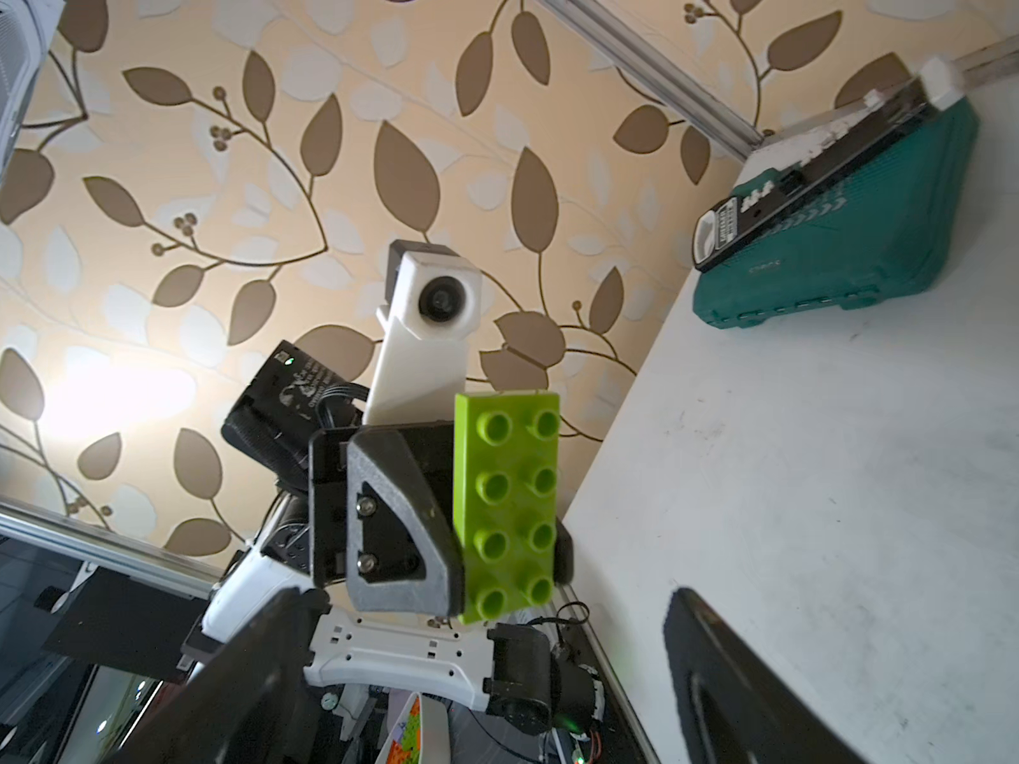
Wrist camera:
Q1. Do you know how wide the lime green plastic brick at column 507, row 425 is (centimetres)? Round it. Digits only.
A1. 3

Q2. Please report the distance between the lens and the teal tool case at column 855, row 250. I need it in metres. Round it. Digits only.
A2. 0.39

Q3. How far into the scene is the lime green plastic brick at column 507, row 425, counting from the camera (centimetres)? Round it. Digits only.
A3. 13

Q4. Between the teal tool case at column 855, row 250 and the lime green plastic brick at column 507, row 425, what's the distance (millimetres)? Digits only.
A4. 444

